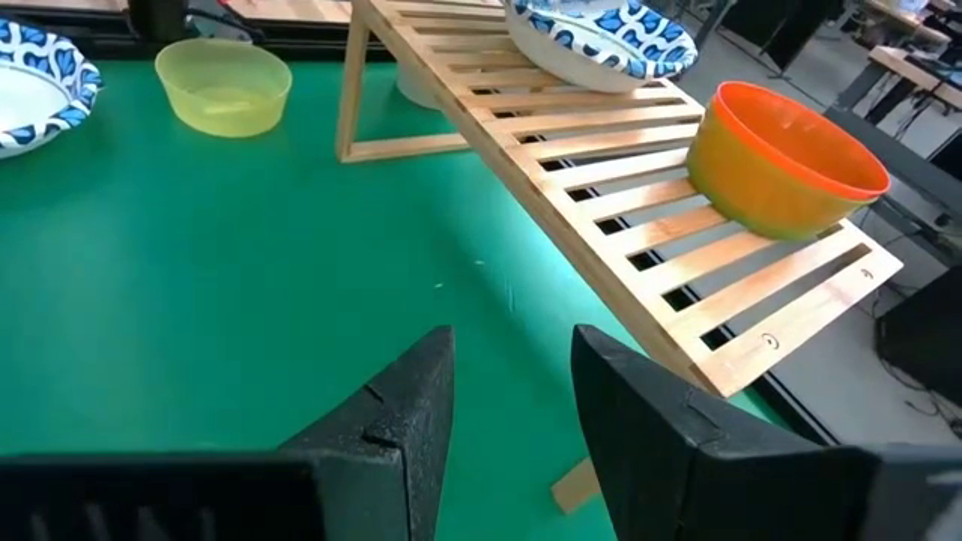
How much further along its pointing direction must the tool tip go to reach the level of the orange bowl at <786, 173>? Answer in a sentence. The approach-axis offset between the TCP and the orange bowl at <786, 173> is 18.4 centimetres.
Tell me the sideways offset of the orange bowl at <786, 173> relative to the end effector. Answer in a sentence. Compared with the fingertips, the orange bowl at <786, 173> sits off to the side by 16.4 centimetres to the right.
